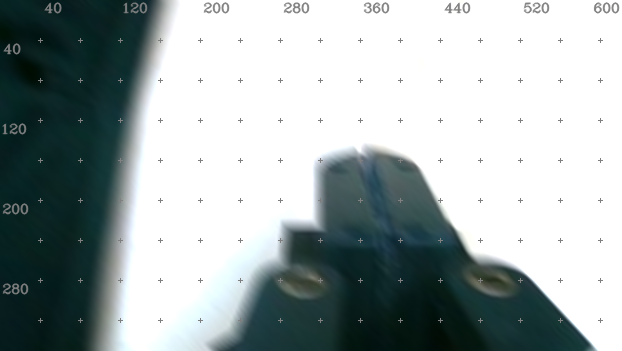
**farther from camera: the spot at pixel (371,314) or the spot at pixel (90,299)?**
the spot at pixel (90,299)

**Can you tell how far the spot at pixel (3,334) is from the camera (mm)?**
~117 millimeters

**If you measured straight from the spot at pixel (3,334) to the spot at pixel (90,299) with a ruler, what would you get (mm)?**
~19 millimeters

